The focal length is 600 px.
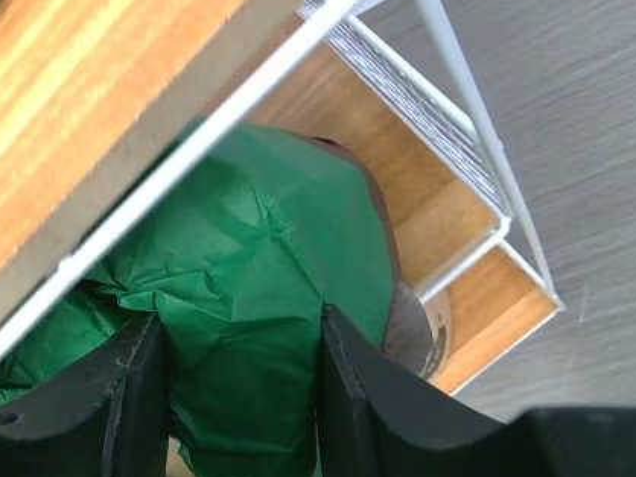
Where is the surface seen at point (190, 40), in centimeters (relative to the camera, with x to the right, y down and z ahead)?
(-1.8, -2.8, 8.2)

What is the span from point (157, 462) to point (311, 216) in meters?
0.06

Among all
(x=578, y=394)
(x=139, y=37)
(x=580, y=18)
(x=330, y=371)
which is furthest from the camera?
(x=580, y=18)

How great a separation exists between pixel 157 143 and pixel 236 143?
0.04m

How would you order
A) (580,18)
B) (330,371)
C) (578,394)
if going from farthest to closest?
(580,18), (578,394), (330,371)

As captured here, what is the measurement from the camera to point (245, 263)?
0.12 m

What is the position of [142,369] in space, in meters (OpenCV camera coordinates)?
(-0.028, 0.021, 0.093)

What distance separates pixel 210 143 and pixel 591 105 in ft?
1.45

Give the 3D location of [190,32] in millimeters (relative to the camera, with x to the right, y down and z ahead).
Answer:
(-18, -29, 83)

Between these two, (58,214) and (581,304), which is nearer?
(58,214)

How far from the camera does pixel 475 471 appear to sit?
0.05 m

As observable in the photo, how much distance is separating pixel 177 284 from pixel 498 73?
0.45 m

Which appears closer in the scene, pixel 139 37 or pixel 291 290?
pixel 139 37

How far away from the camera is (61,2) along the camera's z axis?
0.10 m

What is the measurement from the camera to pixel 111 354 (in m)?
0.10

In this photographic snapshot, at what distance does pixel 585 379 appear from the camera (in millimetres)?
425

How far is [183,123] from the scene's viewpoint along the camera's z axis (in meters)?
0.09

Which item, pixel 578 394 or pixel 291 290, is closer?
pixel 291 290

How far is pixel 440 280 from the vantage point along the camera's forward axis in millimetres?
230

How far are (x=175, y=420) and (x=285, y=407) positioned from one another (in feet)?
0.07

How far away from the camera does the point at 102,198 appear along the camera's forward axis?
0.09 m

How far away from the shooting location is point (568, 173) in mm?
459

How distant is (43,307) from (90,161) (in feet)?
0.10
